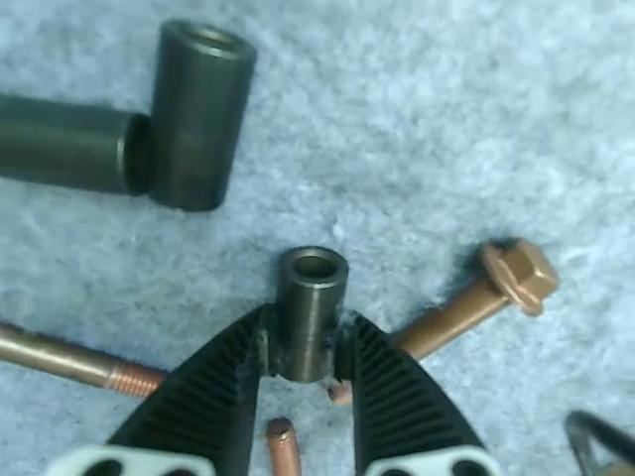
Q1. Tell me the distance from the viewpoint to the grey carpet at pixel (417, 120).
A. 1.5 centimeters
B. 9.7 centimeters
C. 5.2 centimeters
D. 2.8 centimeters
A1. B.

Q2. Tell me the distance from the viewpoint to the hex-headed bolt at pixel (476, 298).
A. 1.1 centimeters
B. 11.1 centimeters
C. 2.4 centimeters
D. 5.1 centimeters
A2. B.

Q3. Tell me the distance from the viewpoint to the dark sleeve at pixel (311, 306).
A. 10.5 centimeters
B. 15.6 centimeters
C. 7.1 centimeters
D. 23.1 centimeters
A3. A.

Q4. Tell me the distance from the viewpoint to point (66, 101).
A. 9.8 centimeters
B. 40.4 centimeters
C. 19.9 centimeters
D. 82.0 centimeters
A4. A.

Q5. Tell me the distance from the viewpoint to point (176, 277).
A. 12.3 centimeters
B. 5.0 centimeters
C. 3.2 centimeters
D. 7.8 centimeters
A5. A.

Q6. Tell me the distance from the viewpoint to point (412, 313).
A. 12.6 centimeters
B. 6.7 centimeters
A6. A.

